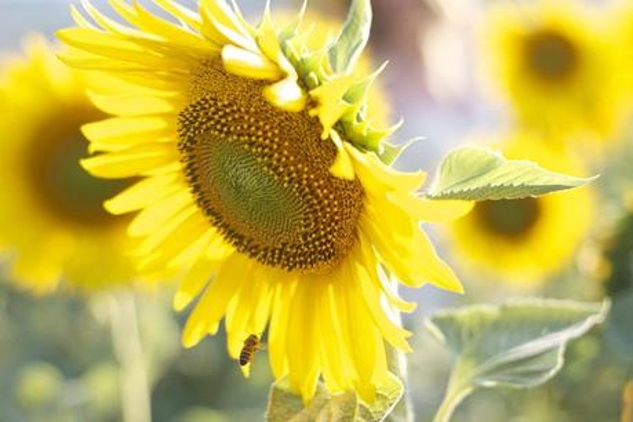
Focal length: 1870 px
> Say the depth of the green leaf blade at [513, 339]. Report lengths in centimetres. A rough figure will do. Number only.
105
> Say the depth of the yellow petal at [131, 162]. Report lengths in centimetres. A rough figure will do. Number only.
107
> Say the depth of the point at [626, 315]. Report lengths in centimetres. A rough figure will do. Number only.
128
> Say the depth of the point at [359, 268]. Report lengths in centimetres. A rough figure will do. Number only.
99
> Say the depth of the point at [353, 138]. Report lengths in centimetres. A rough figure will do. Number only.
93
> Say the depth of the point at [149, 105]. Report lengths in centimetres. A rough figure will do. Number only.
106
